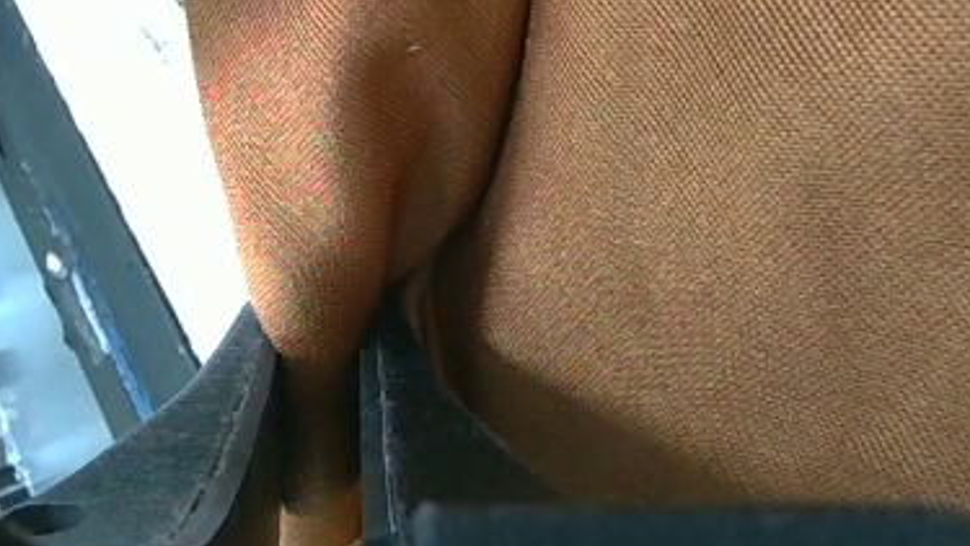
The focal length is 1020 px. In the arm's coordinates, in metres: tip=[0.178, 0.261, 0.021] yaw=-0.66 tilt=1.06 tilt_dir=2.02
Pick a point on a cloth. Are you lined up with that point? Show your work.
Cloth: at (717, 29)
Where the gripper would land if it went straight down: (378, 306)
Error right in the picture ≈ 0.051 m
Error up in the picture ≈ 0.056 m
Picture right, in the arm's axes = (cos(yaw), sin(yaw)) = (cos(-0.66), sin(-0.66)) = (0.790, -0.613)
Picture up, in the arm's axes = (-sin(yaw), cos(yaw)) = (0.613, 0.790)
Move = error right × picture right + error up × picture up = 0.051 × (0.790, -0.613) + 0.056 × (0.613, 0.790) = (0.075, 0.013) m
New position = tip + move = (0.178, 0.261) + (0.075, 0.013) = (0.253, 0.274) m
Length of the move = √(0.075² + 0.013²) = 0.076 m
Lined up (within 0.02 m)? 0.076 ≥ 0.02, so no
